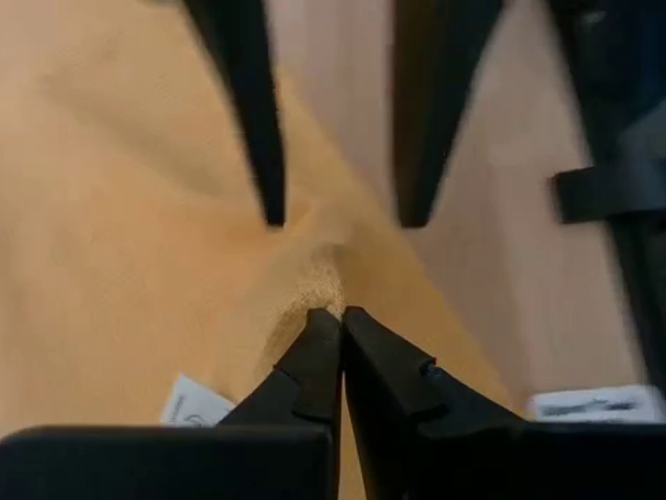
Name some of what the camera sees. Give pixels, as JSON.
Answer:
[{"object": "white label", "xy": [190, 404]}]

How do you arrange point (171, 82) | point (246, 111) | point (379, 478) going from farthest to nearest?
point (171, 82), point (246, 111), point (379, 478)

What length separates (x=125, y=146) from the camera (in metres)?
0.237

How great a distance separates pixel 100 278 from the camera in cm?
21.9

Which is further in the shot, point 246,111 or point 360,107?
point 360,107

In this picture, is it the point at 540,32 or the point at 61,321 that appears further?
the point at 540,32

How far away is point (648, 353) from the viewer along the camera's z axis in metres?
0.209

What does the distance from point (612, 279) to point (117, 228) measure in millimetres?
244

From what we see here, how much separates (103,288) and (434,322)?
0.166 meters

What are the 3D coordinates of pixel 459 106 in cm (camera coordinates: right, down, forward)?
(2.9, -3.4, 10.8)

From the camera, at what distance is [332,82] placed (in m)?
0.279

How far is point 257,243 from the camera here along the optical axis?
8.41 inches

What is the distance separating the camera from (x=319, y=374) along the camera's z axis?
0.231 ft

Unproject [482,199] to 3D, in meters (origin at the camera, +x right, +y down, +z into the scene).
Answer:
(0.077, -0.026, 0.242)

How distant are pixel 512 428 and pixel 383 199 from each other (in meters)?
0.217

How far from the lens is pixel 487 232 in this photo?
0.775 feet

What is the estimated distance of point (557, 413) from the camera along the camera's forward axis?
0.205m

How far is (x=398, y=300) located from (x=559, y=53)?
171 millimetres
